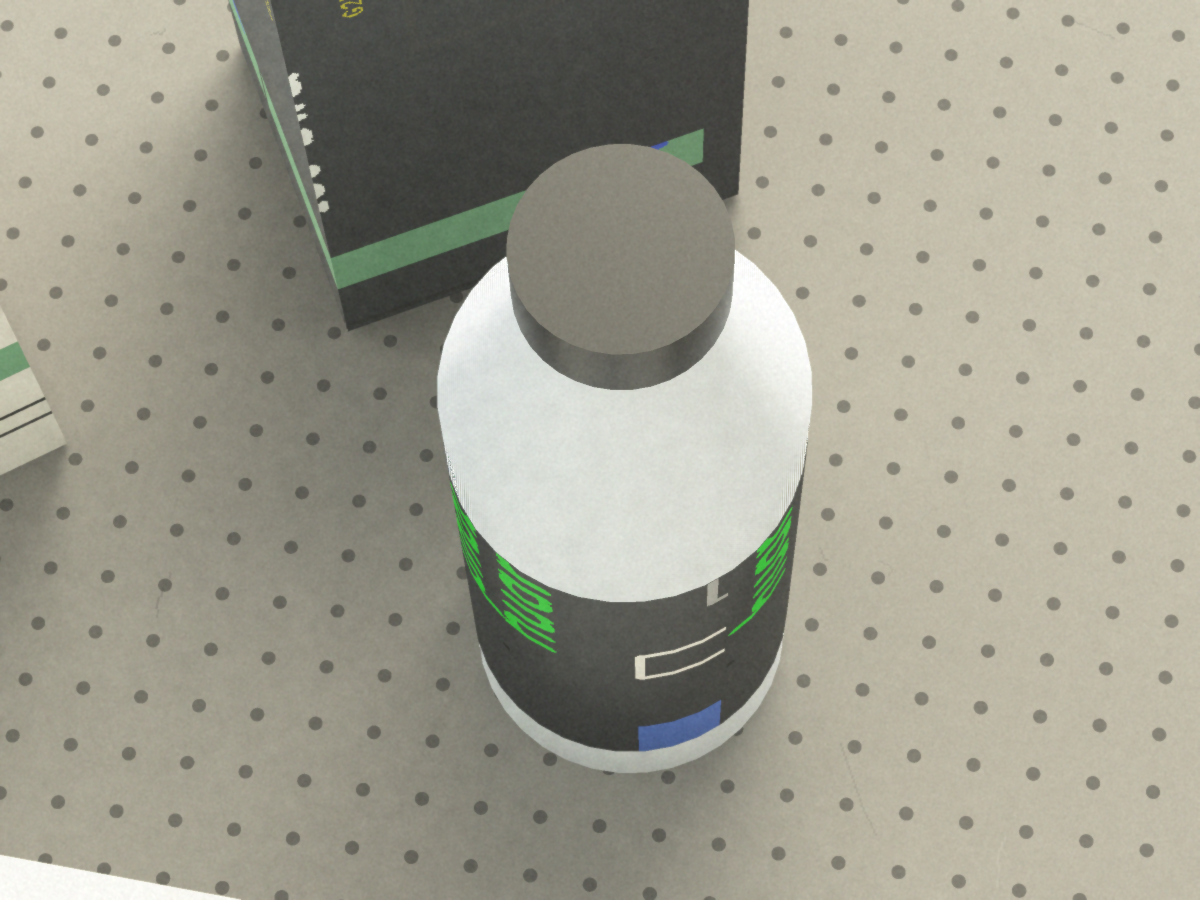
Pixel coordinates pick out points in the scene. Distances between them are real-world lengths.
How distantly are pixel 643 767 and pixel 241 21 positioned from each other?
151 mm

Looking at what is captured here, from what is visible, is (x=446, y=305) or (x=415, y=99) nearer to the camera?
(x=415, y=99)

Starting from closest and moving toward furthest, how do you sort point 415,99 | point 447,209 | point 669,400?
point 669,400, point 415,99, point 447,209

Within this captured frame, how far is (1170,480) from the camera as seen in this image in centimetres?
60.6

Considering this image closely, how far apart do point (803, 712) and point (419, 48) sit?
0.143 meters

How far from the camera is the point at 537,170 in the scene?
22.97 inches

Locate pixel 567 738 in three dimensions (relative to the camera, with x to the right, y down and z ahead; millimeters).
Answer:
(-6, 49, 575)

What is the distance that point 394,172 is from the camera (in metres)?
0.563

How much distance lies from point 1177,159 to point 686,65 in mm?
112

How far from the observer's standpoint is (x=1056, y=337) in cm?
61.6

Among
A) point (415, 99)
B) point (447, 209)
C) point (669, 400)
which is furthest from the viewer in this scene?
point (447, 209)

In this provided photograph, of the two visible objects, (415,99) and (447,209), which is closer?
(415,99)

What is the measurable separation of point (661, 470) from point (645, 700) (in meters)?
0.089

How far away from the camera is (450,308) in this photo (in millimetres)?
620

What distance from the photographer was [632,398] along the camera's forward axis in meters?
0.453

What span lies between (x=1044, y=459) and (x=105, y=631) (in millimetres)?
172

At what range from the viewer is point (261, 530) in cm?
60.6

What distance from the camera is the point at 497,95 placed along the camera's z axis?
1.807 ft

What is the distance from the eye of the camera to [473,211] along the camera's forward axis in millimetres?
589

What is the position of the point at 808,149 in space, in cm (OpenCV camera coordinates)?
(3.9, -5.6, 63.0)

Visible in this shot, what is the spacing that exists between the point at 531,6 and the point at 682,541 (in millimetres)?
99

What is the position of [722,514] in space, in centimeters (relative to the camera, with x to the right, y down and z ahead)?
(1.7, 0.9, 47.6)
